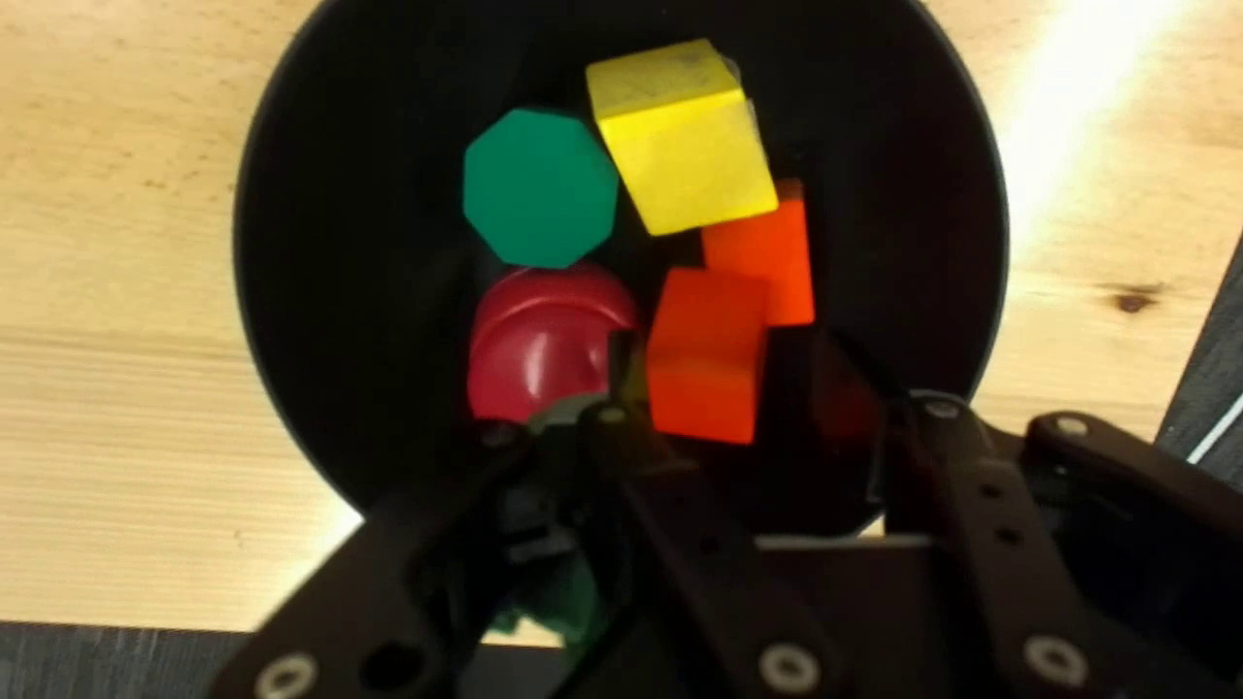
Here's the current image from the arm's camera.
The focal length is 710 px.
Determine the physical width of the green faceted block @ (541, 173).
The green faceted block @ (541, 173): about 4 cm.
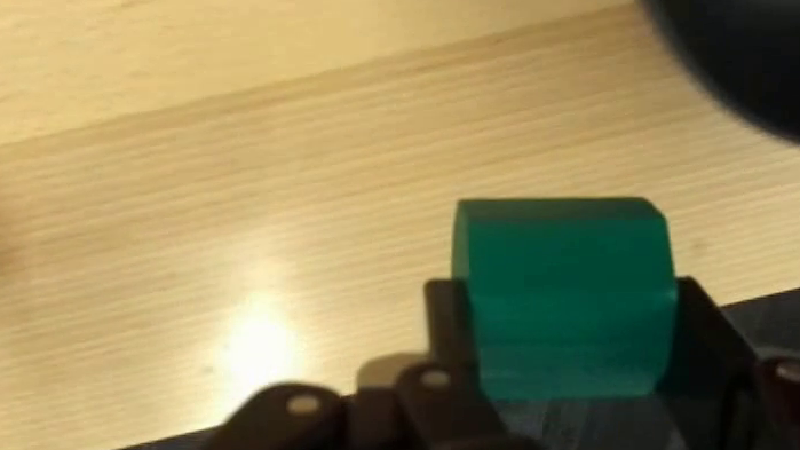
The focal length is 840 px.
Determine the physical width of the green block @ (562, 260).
The green block @ (562, 260): about 4 cm.
